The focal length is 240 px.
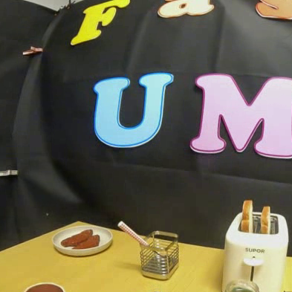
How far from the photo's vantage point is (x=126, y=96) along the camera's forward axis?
3.071 feet

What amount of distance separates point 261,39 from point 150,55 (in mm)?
415

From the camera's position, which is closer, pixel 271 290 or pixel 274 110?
pixel 271 290

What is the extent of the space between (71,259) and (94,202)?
381 millimetres

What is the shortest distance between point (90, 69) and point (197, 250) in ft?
3.118

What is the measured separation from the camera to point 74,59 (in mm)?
1113

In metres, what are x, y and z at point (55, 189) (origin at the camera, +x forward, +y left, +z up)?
(1.118, 0.447, -0.211)

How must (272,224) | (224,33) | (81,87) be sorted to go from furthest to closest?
(81,87) > (224,33) > (272,224)

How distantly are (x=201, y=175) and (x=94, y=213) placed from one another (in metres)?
0.516

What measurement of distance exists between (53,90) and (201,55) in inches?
28.93

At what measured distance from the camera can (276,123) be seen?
2.232ft

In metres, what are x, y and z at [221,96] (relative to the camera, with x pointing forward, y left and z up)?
(0.766, -0.235, 0.195)

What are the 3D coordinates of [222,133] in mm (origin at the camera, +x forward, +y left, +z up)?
(754, -240, 51)

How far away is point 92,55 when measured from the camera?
3.477 feet

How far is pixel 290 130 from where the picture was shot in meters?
0.658

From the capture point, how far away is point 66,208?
109.3cm

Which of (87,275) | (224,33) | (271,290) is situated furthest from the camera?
(224,33)

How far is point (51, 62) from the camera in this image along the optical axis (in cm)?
120.4

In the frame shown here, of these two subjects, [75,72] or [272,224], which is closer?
[272,224]

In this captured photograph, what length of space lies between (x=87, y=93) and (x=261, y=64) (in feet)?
2.282

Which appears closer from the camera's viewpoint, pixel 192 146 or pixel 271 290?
pixel 271 290

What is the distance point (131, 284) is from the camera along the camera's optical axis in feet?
1.577

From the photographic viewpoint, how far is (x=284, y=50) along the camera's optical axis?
2.281ft
